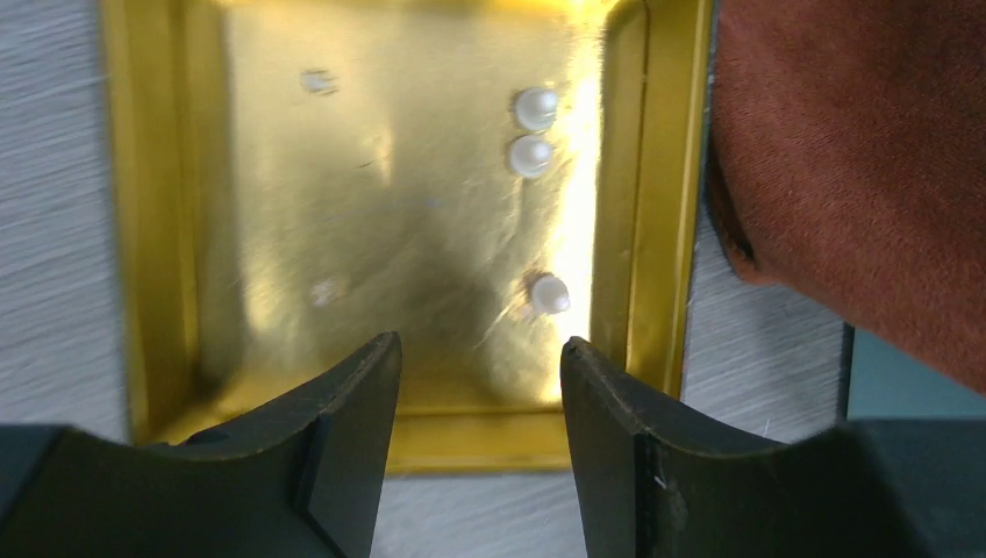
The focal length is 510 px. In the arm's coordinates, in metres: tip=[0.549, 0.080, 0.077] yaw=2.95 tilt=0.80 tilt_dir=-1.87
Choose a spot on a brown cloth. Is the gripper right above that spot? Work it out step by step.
Brown cloth: pixel (837, 174)
Where the gripper would land: (464, 320)
Gap right in the image: about 0.124 m
Gap up in the image: about 0.055 m
Image right, in the arm's axes = (cos(yaw), sin(yaw)) = (cos(2.95), sin(2.95)) = (-0.982, 0.190)
Image up, in the arm's axes = (-sin(yaw), cos(yaw)) = (-0.190, -0.982)
Move = gap right * image right + gap up * image up = 0.124 * (-0.982, 0.190) + 0.055 * (-0.190, -0.982) = (-0.132, -0.030) m
Target = tip + move = (0.549, 0.080) + (-0.132, -0.030) = (0.417, 0.050) m
Length of the move = sqrt((-0.132)^2 + (-0.030)^2) = 0.135 m
Lined up (within 0.02 m)? 0.135 >= 0.02, so no
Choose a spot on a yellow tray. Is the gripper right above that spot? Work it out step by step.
Yellow tray: pixel (163, 233)
Where the gripper would land: (464, 320)
Gap right in the image: about -0.099 m
Gap up in the image: about 0.034 m
Image right, in the arm's axes = (cos(yaw), sin(yaw)) = (cos(2.95), sin(2.95)) = (-0.982, 0.190)
Image up, in the arm's axes = (-sin(yaw), cos(yaw)) = (-0.190, -0.982)
Move = gap right * image right + gap up * image up = -0.099 * (-0.982, 0.190) + 0.034 * (-0.190, -0.982) = (0.091, -0.052) m
Target = tip + move = (0.549, 0.080) + (0.091, -0.052) = (0.640, 0.028) m
Length of the move = sqrt(0.091^2 + (-0.052)^2) = 0.105 m
Lined up (within 0.02 m)? 0.105 >= 0.02, so no
